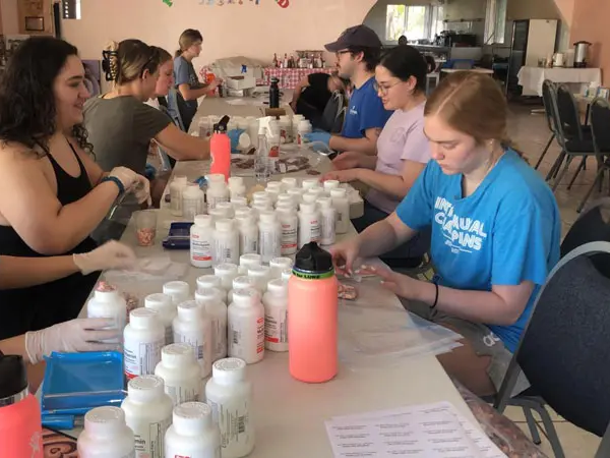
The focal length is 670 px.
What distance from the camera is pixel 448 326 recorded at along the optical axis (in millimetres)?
1855

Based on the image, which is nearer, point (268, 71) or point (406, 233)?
point (406, 233)

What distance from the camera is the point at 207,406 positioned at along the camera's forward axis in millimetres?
851

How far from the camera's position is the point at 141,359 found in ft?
3.53

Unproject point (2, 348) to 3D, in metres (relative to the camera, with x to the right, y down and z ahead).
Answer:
(-0.61, 0.24, 1.33)

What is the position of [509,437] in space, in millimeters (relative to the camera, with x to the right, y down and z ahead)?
(374, 380, 1247)

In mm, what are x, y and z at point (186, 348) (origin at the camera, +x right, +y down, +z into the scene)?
(-177, 179, 999)

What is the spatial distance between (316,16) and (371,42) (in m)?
4.82

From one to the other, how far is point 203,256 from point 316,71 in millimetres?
6330

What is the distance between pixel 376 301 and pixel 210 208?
2.21ft

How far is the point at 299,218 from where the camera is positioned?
1.81 metres

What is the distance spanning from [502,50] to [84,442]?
13.7 metres

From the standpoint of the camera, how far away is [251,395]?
98cm

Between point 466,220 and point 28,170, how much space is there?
3.97 ft

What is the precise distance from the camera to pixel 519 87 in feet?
42.0

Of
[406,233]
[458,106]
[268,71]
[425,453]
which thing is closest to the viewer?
[425,453]

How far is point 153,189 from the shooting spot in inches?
132

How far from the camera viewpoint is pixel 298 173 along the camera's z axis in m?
3.08

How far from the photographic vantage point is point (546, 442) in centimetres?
235

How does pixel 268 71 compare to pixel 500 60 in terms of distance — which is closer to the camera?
pixel 268 71

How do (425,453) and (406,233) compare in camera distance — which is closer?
(425,453)

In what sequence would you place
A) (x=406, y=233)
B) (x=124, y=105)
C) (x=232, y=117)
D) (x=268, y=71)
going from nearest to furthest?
(x=406, y=233)
(x=124, y=105)
(x=232, y=117)
(x=268, y=71)

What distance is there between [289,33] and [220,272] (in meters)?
7.61
